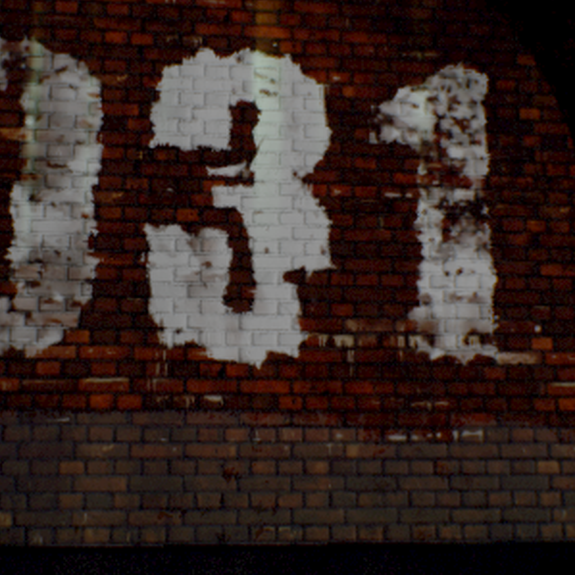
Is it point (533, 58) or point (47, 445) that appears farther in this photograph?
point (533, 58)

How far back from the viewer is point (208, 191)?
12.1 feet

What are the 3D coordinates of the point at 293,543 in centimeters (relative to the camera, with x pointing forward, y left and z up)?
(368, -1, -146)

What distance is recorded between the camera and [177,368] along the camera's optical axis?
142 inches

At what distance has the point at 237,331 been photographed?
3.68 m

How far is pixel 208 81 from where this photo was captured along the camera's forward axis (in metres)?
3.73

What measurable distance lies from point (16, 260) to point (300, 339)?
175cm

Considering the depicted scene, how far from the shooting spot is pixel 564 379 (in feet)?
13.4

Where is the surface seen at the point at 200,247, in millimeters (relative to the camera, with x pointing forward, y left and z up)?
(3664, 530, 247)

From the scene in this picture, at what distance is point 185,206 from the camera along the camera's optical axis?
12.0ft

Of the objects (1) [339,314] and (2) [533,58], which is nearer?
(1) [339,314]

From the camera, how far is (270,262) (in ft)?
12.3

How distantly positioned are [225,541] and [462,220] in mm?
2399

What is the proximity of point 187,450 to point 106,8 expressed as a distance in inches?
108

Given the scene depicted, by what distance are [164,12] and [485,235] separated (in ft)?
8.07

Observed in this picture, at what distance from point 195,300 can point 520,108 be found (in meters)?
2.45

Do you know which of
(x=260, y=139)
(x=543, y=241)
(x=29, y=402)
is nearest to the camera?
(x=29, y=402)

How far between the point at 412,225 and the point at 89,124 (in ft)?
6.86

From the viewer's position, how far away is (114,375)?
3525 millimetres

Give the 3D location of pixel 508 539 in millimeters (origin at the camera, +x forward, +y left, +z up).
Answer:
(3943, -1280, -1473)

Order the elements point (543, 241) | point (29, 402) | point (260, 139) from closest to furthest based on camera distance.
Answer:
point (29, 402), point (260, 139), point (543, 241)

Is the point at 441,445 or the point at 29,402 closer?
the point at 29,402

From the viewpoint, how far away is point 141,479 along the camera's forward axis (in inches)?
139
